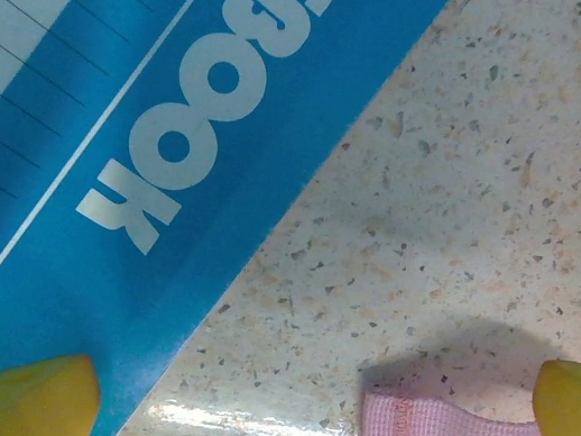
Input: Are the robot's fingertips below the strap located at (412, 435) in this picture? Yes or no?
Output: No
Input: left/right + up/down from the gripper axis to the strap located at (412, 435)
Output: Right by 2.9 centimetres, down by 3.9 centimetres
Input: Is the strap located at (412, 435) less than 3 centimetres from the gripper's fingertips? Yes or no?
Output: No
